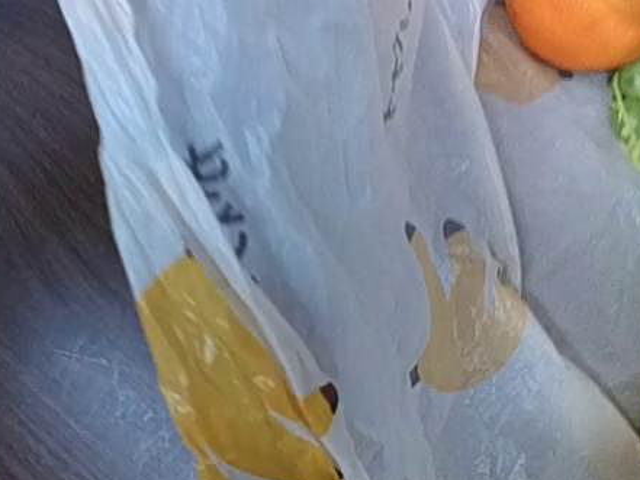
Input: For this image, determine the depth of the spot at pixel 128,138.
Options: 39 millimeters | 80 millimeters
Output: 80 millimeters
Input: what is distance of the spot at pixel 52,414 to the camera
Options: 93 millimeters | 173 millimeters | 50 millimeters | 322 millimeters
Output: 173 millimeters
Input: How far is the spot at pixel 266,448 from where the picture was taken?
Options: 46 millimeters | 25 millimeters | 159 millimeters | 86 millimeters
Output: 86 millimeters
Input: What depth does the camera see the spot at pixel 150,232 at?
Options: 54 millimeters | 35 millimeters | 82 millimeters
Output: 82 millimeters
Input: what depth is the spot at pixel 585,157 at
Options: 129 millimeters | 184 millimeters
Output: 184 millimeters
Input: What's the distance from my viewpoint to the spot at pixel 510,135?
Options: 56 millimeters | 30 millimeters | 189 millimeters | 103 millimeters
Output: 189 millimeters
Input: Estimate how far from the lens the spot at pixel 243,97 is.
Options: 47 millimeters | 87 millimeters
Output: 87 millimeters
